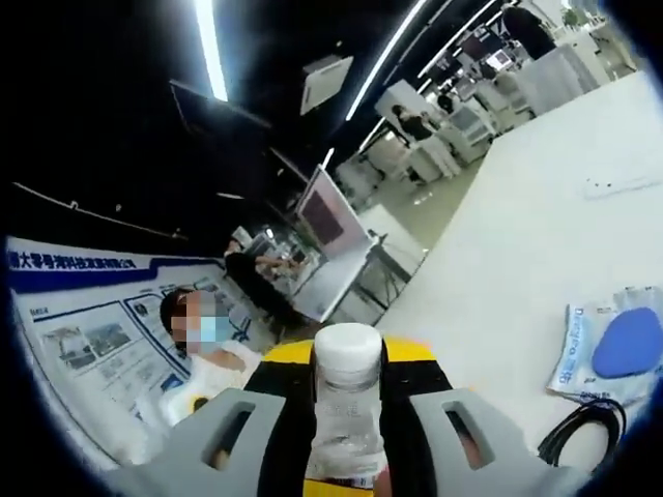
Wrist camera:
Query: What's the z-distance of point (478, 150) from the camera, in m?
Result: About 2.682 meters
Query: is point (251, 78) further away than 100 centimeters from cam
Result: Yes
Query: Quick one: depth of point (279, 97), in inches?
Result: About 106.0 inches
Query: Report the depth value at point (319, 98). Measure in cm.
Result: About 310.9 centimeters
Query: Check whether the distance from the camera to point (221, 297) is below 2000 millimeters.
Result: No
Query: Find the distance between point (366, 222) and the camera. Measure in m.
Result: About 2.045 meters
